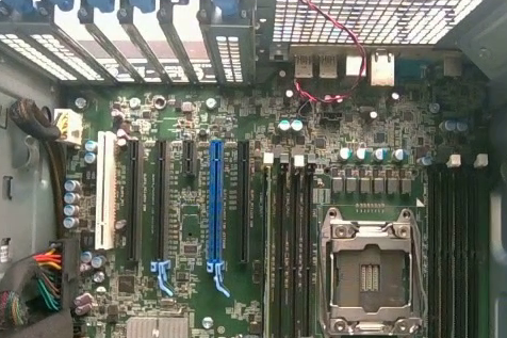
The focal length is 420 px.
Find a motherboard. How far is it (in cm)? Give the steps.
Position in the image: (232, 214)
Edge pixels: (80, 238), (487, 236)
Span in the image = √((487 − 80)² + (238 − 236)²) = 407 px
Real span ≈ 30.8 cm
Depth = focal length × real span / span in the image = 420 × 30.8 / 407 = 31.8 cm
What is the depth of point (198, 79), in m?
0.31
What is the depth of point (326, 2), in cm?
22.9
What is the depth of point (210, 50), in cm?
24.7
